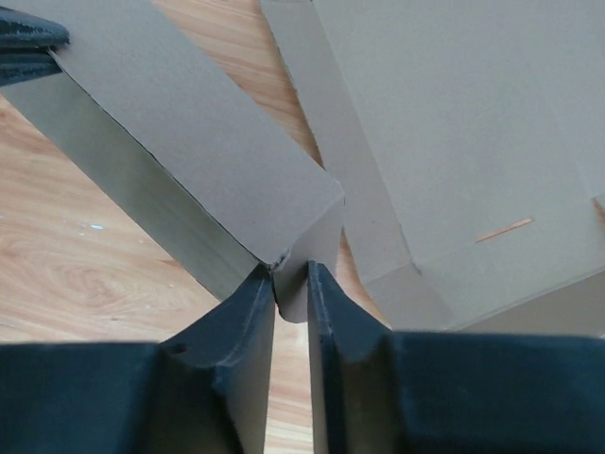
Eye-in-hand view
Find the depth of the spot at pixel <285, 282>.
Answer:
about 13.5 cm
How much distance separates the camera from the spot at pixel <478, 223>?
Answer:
about 36.4 cm
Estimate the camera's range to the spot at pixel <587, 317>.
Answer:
about 32.3 cm
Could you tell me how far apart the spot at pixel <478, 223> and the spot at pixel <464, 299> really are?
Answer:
about 6.8 cm
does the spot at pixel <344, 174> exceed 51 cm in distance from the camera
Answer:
no
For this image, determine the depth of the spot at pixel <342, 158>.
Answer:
about 34.9 cm
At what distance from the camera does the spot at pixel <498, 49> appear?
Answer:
about 38.5 cm
